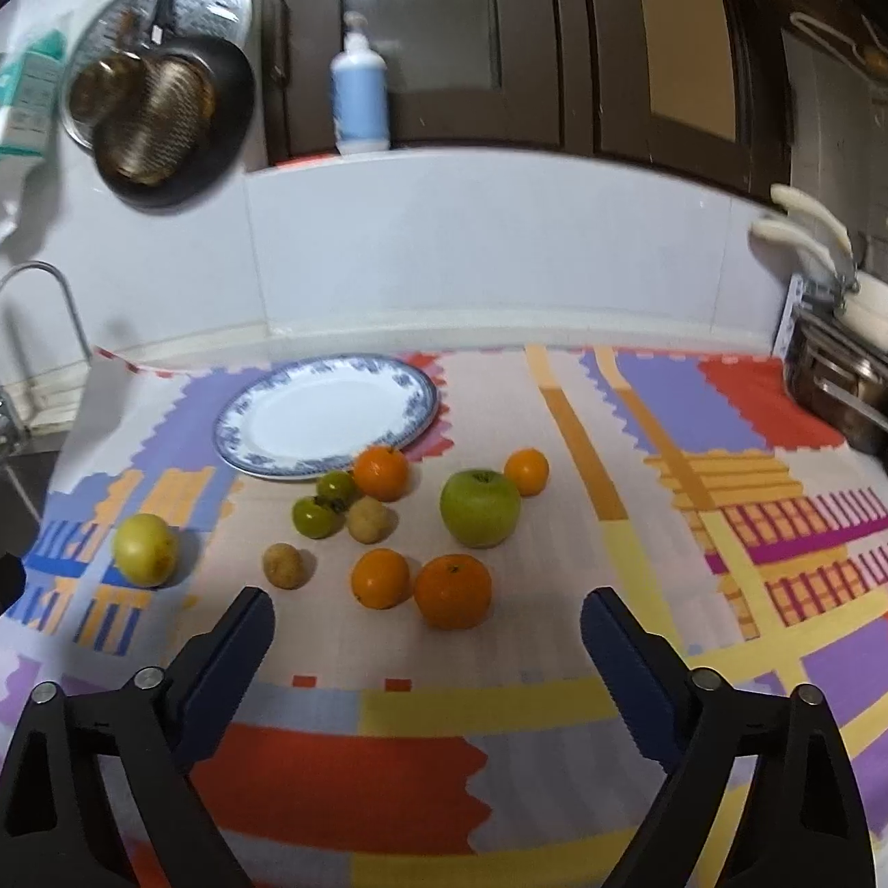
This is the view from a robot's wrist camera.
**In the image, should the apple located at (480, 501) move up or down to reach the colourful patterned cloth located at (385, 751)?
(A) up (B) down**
(B) down

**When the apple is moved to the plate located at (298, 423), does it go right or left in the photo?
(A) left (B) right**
(A) left

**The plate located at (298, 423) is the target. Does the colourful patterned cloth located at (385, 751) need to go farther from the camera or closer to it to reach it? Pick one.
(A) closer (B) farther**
(B) farther

